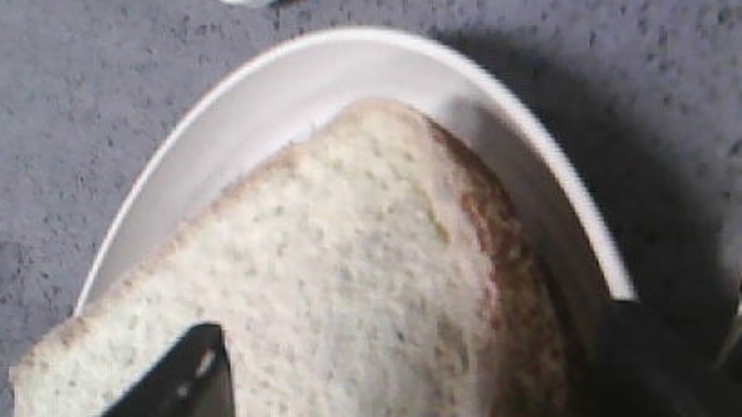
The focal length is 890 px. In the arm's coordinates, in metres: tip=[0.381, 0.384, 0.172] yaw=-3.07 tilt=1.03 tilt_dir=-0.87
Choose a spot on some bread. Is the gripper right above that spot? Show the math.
Bread: at (365, 269)
Where the gripper would land: (572, 400)
Offset right in the image ≈ -0.030 m
Offset up in the image ≈ 0.023 m
Image right, in the arm's axes = (cos(yaw), sin(yaw)) = (cos(-3.07), sin(-3.07)) = (-0.997, -0.072)
Image up, in the arm's axes = (-sin(yaw), cos(yaw)) = (0.072, -0.997)
Move = offset right × image right + offset up × image up = -0.030 × (-0.997, -0.072) + 0.023 × (0.072, -0.997) = (0.032, -0.021) m
New position = tip + move = (0.381, 0.384) + (0.032, -0.021) = (0.413, 0.363) m
Length of the move = √(0.032² + (-0.021)²) = 0.038 m
Lined up (within 0.02 m)? 0.038 ≥ 0.02, so no
